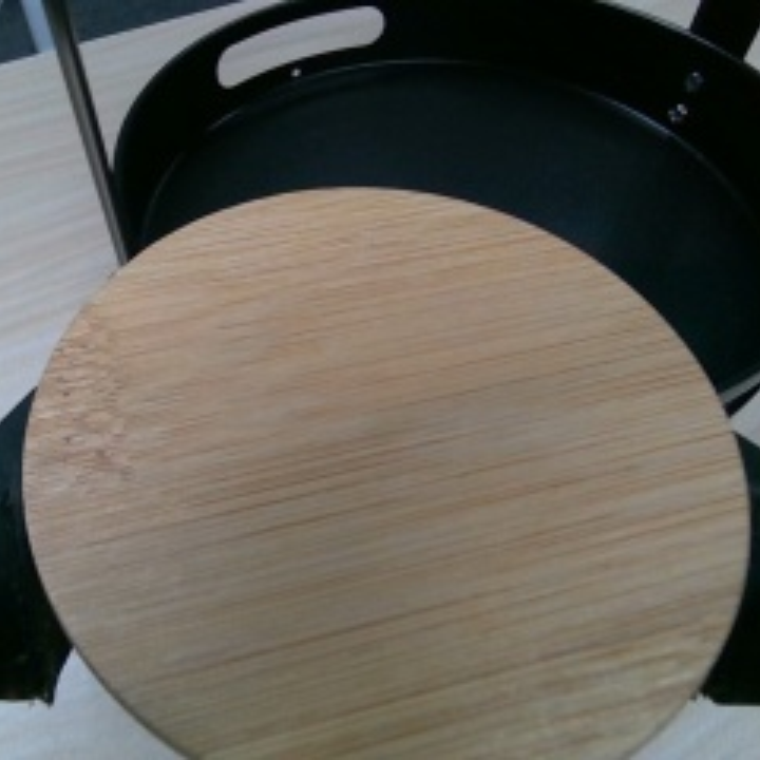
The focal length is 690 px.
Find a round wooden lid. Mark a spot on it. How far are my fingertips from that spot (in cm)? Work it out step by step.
Where the fingertips would meet: pixel (347, 426), depth: about 11.4 cm
Round wooden lid: pixel (384, 473), depth: about 7.1 cm
Ahead = object depth - fingertip depth = 7.1 - 11.4 = -4.3 cm
Right of the fingertips: about 0.0 cm
Down from the fingertips: about 0.2 cm
Distance = sqrt(ahead^2 + right^2 + down^2) = sqrt((-4.3)^2 + 0.0^2 + 0.2^2) = 4.3 cm
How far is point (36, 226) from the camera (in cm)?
29.1
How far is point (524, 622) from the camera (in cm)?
6.3
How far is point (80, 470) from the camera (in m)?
0.070
